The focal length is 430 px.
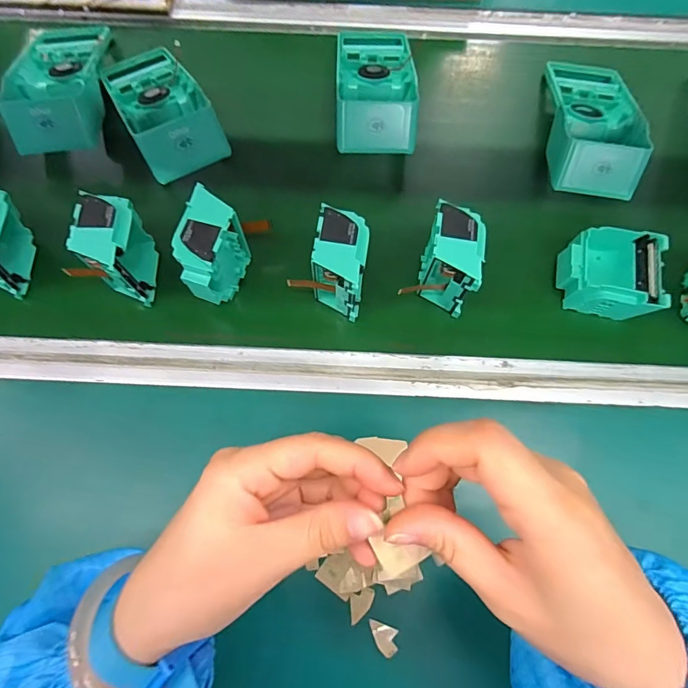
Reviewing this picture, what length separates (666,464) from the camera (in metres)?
0.358

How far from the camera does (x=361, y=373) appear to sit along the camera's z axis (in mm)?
378

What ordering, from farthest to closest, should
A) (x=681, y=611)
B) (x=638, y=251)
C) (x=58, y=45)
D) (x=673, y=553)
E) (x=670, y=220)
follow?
(x=58, y=45) → (x=670, y=220) → (x=638, y=251) → (x=673, y=553) → (x=681, y=611)

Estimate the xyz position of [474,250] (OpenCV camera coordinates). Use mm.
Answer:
(103, -74, 339)

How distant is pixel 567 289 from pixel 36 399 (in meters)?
0.486

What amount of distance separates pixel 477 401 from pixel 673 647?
222 mm

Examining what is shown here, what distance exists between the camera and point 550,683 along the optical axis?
19.7 cm

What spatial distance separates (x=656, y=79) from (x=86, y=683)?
28.82 inches

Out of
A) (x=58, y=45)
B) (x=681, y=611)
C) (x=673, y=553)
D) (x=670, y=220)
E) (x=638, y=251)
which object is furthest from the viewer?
(x=58, y=45)

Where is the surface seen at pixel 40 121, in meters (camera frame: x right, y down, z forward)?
(-0.290, -0.212, 0.412)

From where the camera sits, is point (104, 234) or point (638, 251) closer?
point (104, 234)

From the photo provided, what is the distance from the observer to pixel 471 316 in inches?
16.26

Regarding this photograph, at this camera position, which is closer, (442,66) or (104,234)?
(104,234)

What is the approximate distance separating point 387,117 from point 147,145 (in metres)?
0.227

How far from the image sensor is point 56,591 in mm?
233

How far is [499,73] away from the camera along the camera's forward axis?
1.642 feet

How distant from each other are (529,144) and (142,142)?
1.305 feet

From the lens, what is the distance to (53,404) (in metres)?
0.381

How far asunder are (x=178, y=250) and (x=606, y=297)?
36.3cm

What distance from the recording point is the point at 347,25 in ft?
1.695

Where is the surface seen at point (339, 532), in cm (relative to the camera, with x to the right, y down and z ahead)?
(-0.2, 7.8, 17.9)

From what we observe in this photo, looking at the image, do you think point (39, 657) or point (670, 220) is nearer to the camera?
point (39, 657)

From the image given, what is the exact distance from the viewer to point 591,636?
0.150 metres
